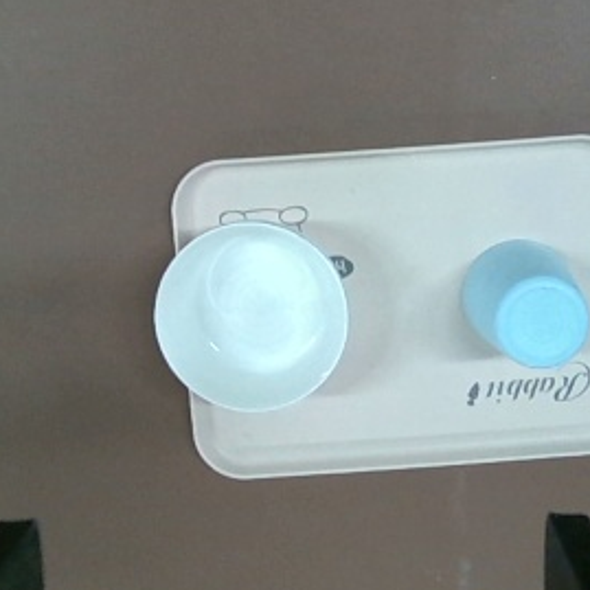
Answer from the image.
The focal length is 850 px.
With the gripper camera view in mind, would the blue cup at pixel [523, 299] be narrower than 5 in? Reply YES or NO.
YES.
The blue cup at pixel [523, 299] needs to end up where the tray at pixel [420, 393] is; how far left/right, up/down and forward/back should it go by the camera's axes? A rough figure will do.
Left 2 in, down 3 in, forward 4 in.
